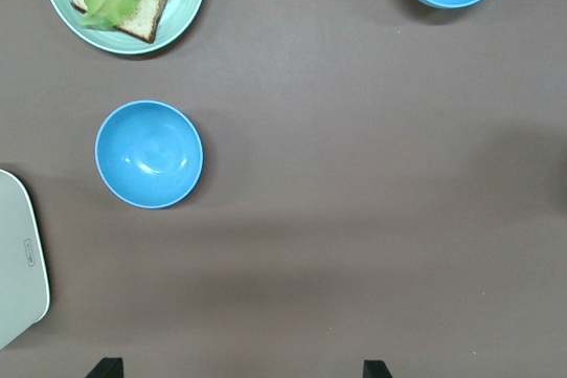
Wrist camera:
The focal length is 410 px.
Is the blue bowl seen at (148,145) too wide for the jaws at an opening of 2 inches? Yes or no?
Yes.
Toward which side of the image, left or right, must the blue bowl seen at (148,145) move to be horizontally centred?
Right.
